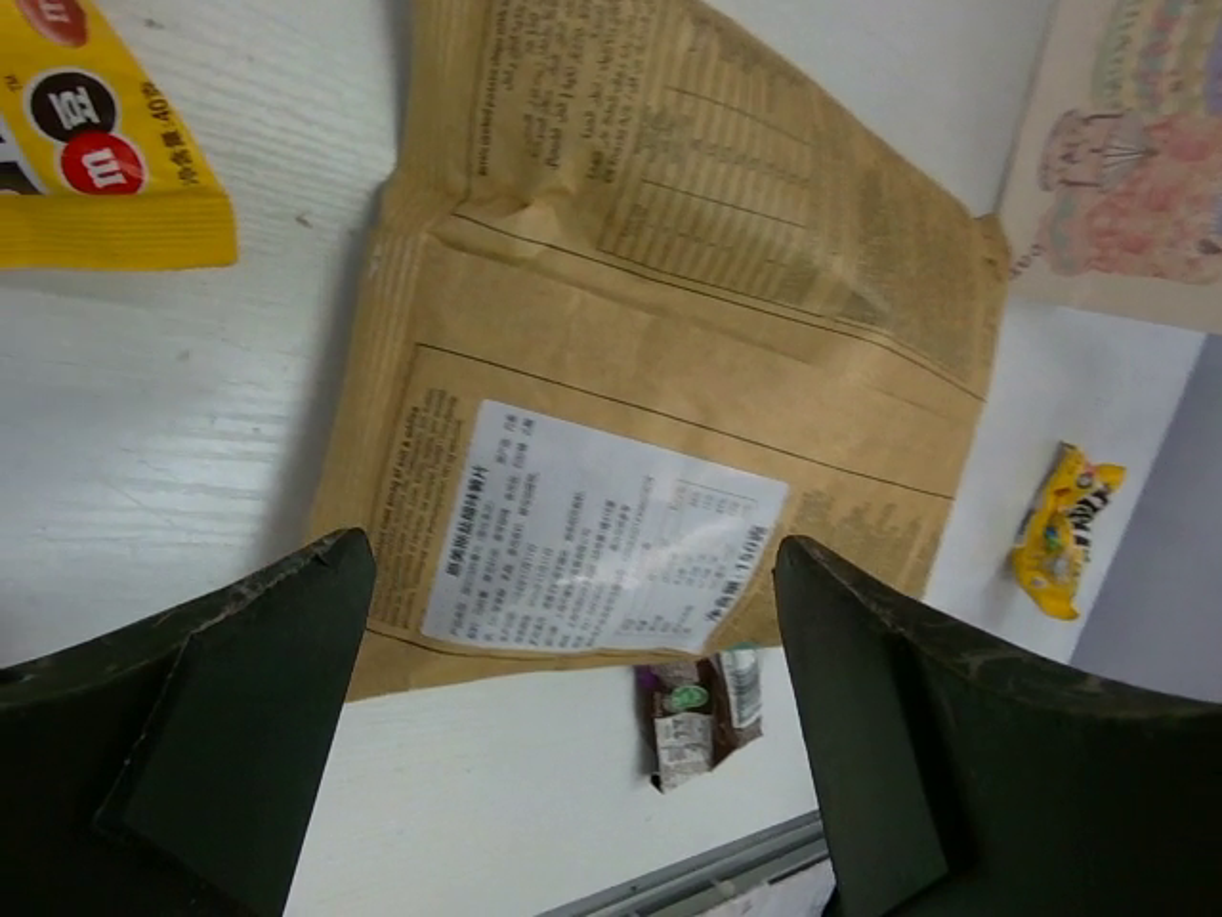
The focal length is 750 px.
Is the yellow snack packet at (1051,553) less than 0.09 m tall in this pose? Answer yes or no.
Yes
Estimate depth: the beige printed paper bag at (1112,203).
0.349 m
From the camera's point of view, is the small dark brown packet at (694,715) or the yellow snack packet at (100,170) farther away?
The small dark brown packet
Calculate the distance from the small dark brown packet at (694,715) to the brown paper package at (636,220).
0.218 m
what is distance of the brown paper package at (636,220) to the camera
0.185 m
